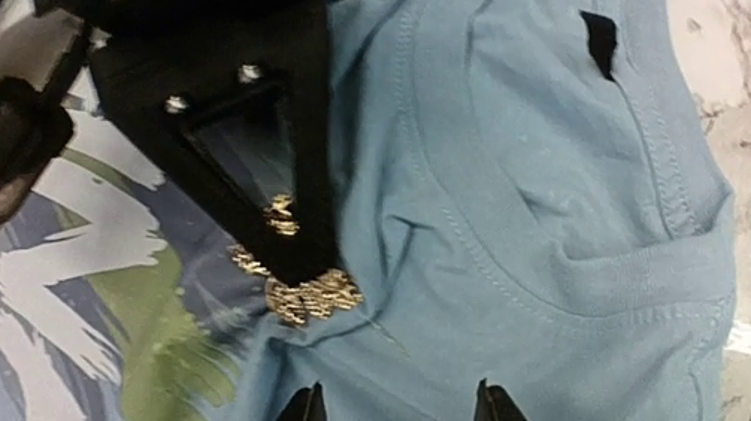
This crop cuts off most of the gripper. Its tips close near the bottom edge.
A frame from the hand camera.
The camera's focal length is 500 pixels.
(1) find the forward offset of the light blue T-shirt at pixel 536,124 from the fingertips along the approach axis
A rough figure will do.
Solution: About 80 mm.
(2) find the forward offset of the brooch at pixel 309,297 from the fingertips along the approach axis
A rough figure will do.
Solution: About 52 mm.
(3) The light blue T-shirt at pixel 536,124 - right of the hand or not?
Solution: Yes.
(4) Is the brooch at pixel 309,297 further left than the gripper is?
Solution: Yes.
